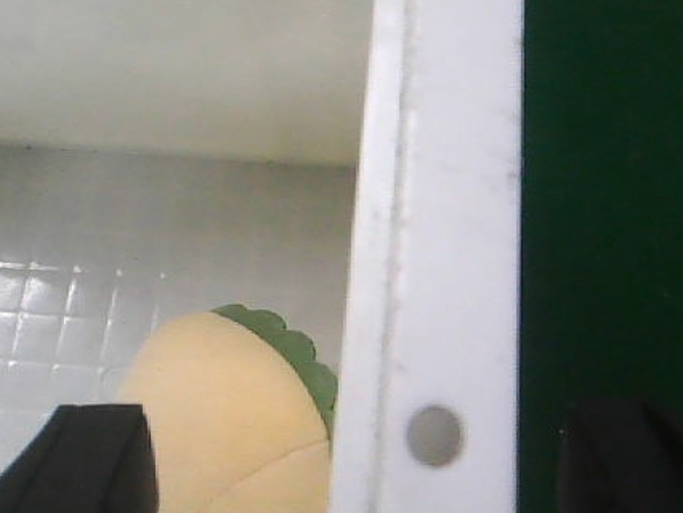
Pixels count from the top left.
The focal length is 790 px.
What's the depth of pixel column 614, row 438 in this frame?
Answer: About 10.1 cm
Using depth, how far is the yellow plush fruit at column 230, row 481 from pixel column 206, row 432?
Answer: About 1.7 cm
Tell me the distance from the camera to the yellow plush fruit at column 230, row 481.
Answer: About 24.2 cm
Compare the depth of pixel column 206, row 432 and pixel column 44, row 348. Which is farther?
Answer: Pixel column 44, row 348
